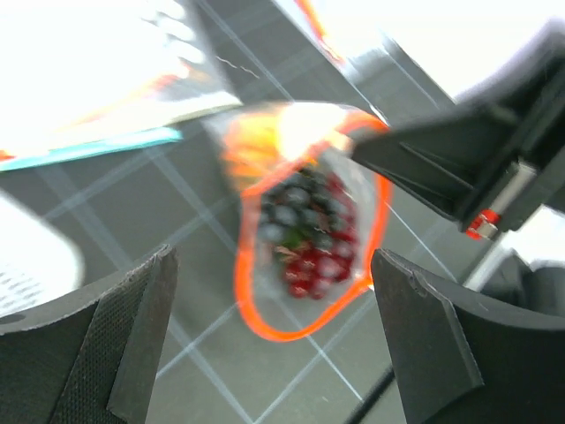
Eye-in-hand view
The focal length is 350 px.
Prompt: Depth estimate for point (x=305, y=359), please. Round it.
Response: Depth: 0.40 m.

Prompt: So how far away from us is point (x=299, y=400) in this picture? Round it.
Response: It's about 0.39 m away.

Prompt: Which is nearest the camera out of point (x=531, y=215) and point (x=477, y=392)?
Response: Point (x=477, y=392) is closer to the camera.

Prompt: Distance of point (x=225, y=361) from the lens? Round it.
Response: Approximately 0.38 m.

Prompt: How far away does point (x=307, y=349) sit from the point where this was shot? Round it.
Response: Approximately 0.41 m.

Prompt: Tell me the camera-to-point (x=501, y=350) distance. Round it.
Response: It's 0.06 m away.

